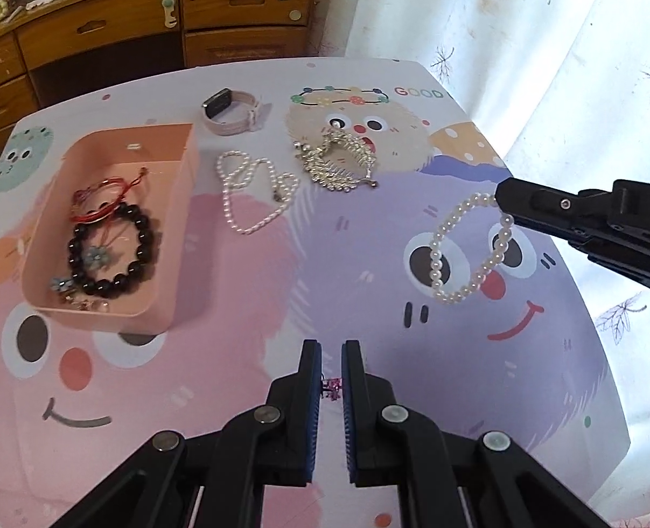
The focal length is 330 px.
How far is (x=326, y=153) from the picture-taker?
33.3 cm

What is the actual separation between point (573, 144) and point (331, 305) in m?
0.307

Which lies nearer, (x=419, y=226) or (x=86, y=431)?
(x=86, y=431)

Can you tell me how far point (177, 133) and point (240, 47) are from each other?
0.673 meters

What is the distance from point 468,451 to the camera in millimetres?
64

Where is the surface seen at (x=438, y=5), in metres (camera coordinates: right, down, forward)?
(0.181, -0.421, 0.396)

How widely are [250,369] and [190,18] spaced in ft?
2.795

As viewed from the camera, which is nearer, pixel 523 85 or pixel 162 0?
pixel 523 85

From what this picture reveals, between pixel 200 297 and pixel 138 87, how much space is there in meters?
0.329

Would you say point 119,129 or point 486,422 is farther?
point 119,129

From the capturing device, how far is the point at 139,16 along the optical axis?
0.565m

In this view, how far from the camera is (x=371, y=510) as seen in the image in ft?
0.619

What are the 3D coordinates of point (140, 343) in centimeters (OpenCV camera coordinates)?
(-13.9, 6.0, 21.9)

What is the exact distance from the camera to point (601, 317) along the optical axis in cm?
28.2

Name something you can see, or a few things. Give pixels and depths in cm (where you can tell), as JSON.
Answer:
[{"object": "pink box", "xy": [112, 227], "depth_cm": 25.4}, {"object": "long pearl necklace", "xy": [255, 189]}, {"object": "wooden dresser", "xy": [125, 27], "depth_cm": 57.3}, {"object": "white curtain", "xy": [556, 27], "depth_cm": 24.1}, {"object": "white pearl bracelet", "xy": [465, 250]}, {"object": "table", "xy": [233, 350], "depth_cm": 22.9}]

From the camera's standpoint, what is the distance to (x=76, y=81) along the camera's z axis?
0.649m

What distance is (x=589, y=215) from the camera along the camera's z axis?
11.2 cm

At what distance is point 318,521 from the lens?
0.591 ft
